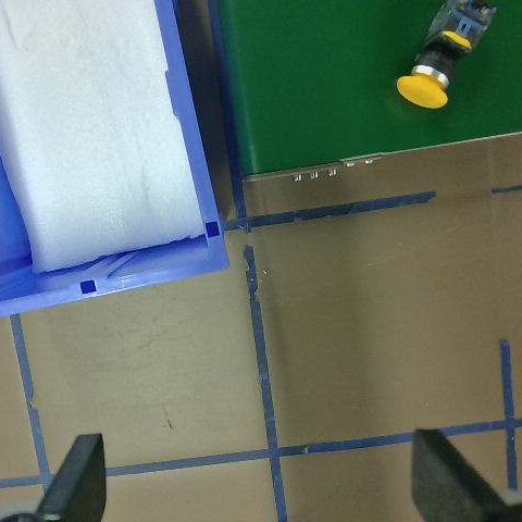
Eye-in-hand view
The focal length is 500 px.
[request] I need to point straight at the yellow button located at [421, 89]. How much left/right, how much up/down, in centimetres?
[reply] Right by 13.9 centimetres and up by 16.1 centimetres.
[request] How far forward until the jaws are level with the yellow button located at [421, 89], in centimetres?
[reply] 23.6 centimetres.
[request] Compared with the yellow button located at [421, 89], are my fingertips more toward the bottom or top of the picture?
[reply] Bottom.
